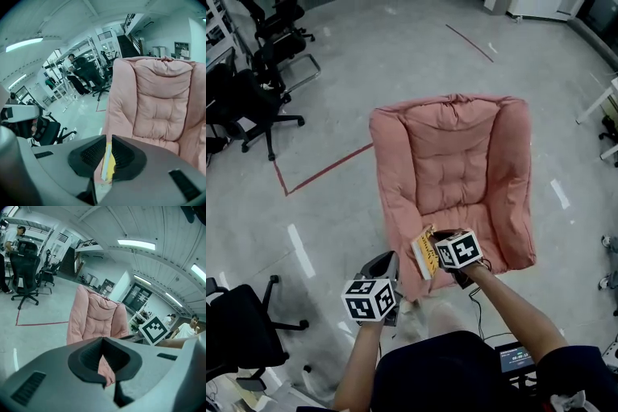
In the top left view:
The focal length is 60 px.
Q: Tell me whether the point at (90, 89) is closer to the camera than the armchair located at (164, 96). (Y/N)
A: N
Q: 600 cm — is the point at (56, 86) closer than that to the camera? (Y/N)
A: Y
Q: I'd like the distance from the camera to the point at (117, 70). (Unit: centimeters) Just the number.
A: 31.4
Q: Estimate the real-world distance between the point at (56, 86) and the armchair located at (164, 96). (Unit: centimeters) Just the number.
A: 594.4
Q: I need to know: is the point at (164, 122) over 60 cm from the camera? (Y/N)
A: N
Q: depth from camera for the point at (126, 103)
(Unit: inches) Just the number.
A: 12.3
